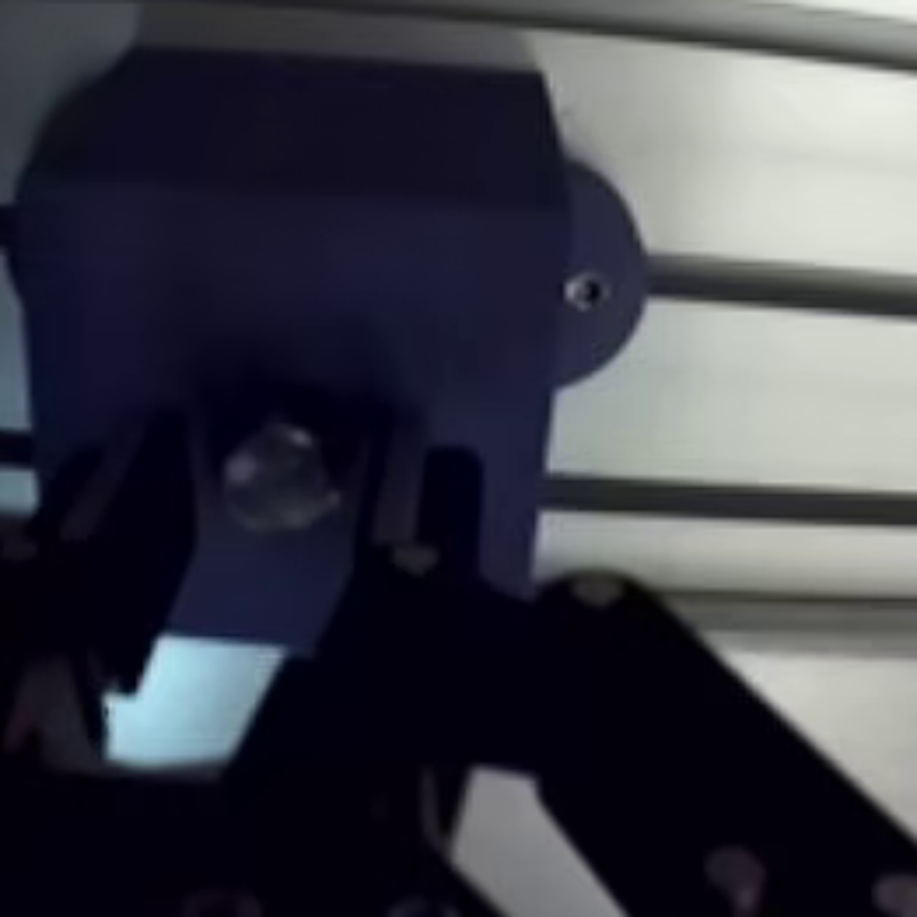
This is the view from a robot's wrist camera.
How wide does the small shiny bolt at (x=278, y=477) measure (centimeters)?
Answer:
around 1.5 centimeters
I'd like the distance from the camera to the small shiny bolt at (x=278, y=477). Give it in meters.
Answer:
around 0.172 meters
